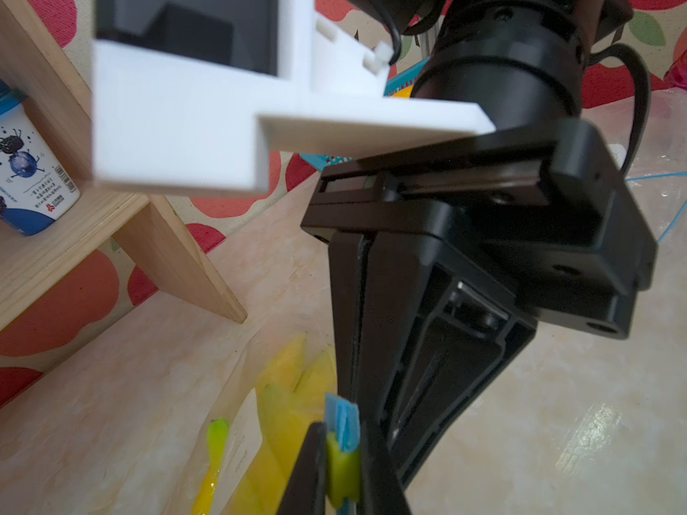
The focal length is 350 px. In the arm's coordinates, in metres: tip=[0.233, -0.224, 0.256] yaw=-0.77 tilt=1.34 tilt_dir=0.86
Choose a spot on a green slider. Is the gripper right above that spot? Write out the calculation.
Green slider: at (342, 460)
Going straight down, the gripper lands at: (343, 436)
Offset right in the image ≈ 0.003 m
Offset up in the image ≈ -0.011 m
Image right, in the arm's axes = (cos(yaw), sin(yaw)) = (cos(-0.77), sin(-0.77)) = (0.718, -0.696)
Image up, in the arm's axes = (-sin(yaw), cos(yaw)) = (0.696, 0.718)
Move = offset right × image right + offset up × image up = 0.003 × (0.718, -0.696) + (-0.011) × (0.696, 0.718) = (-0.006, -0.010) m
Goal = tip + move = (0.233, -0.224) + (-0.006, -0.010) = (0.227, -0.234) m
Distance to move = √((-0.006)² + (-0.010)²) = 0.012 m
Lined up (within 0.02 m)? 0.012 < 0.02, so yes
